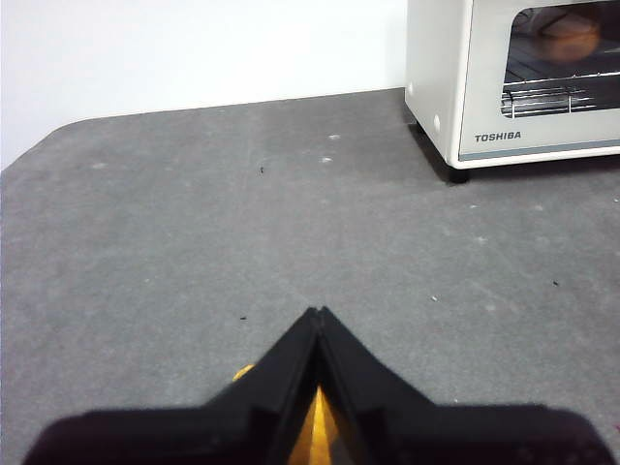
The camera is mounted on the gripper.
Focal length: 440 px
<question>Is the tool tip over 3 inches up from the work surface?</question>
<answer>yep</answer>
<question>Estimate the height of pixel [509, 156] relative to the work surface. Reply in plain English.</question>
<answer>Pixel [509, 156] is 1.3 inches above the work surface.</answer>
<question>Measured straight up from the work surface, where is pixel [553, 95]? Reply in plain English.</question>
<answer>Relative to the work surface, the height of pixel [553, 95] is 3.4 inches.</answer>
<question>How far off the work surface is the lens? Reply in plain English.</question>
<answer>The lens's height over the work surface is 8.4 inches.</answer>
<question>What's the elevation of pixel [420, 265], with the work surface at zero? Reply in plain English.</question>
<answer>Relative to the work surface, the height of pixel [420, 265] is 0.0 inches.</answer>
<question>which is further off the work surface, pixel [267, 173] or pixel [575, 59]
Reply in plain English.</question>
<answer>The one that's higher is pixel [575, 59].</answer>
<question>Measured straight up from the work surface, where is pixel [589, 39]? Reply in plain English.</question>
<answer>Measured up from the work surface, pixel [589, 39] is at 5.1 inches.</answer>
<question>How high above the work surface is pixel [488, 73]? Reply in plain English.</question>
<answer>Relative to the work surface, the height of pixel [488, 73] is 4.4 inches.</answer>
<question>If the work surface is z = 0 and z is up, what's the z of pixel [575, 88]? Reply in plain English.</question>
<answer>Relative to the work surface, the height of pixel [575, 88] is 3.6 inches.</answer>
